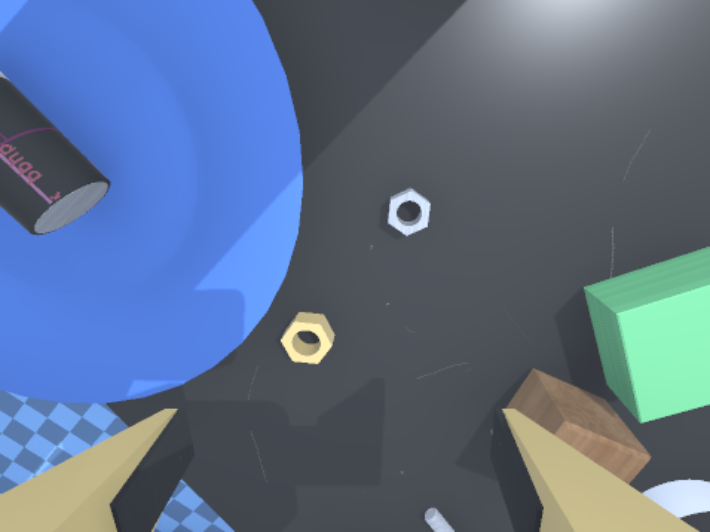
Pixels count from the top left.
which is deeper the block at column 581, row 424 or the spot at column 116, row 305
A. the spot at column 116, row 305 B. the block at column 581, row 424
Answer:
A
Judging from the image, how far is the block at column 581, row 424 from the spot at column 173, row 373?
A. 33 millimetres B. 67 millimetres C. 137 millimetres
Answer:
C
Measure the straight-line distance from the plate at column 143, row 109 to the nut at column 303, row 348.
A. 184 millimetres B. 94 millimetres
Answer:
B
closest to cam between the plate at column 143, row 109 and the nut at column 303, row 348?
A. the nut B. the plate
Answer:
B
